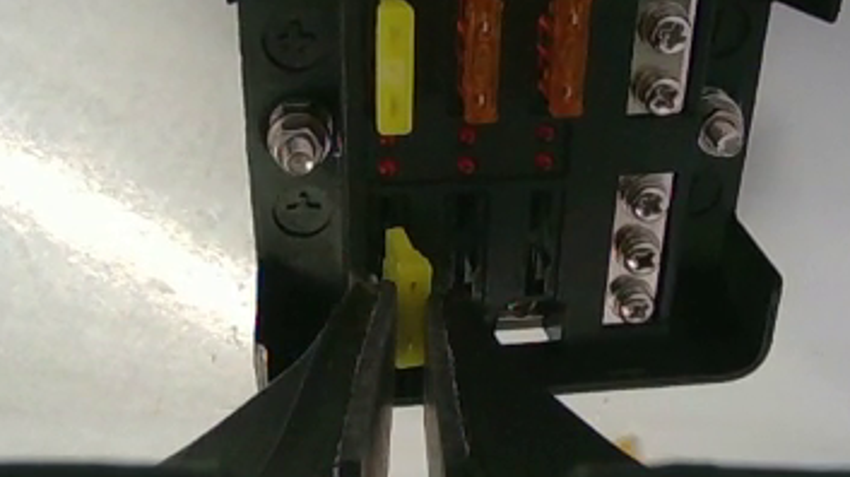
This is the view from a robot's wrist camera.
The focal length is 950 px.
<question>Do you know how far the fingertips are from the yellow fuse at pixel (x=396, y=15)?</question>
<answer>4.6 centimeters</answer>
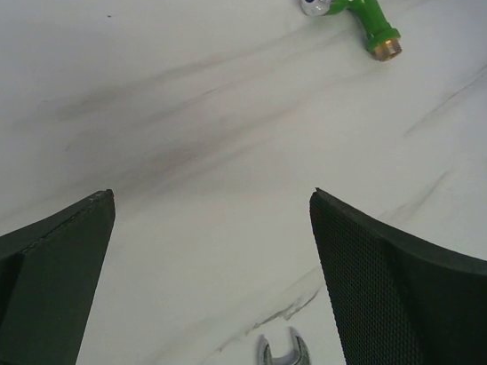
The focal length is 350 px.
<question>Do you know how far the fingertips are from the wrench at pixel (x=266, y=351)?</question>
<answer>13.9 centimeters</answer>
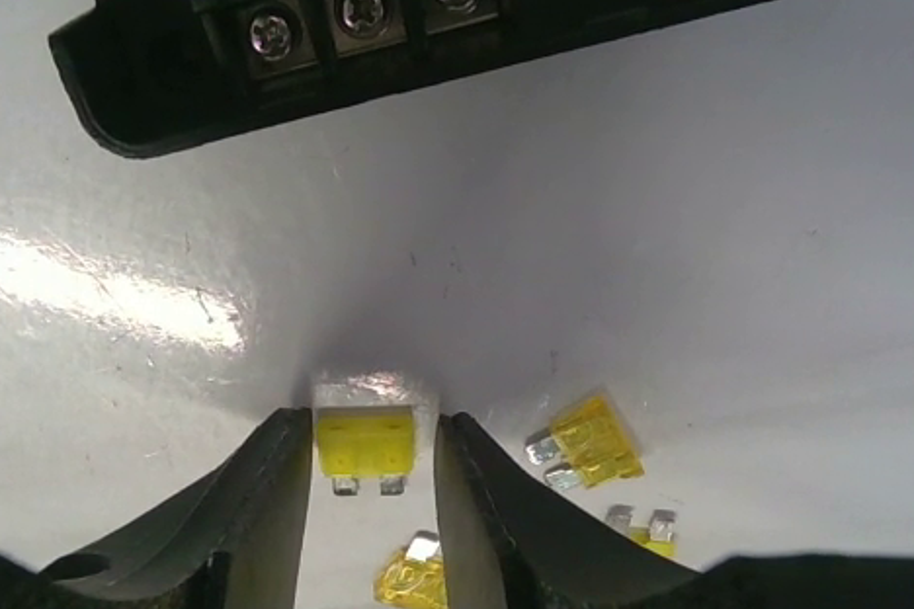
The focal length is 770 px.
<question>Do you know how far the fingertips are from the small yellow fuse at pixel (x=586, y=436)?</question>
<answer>4.5 centimeters</answer>
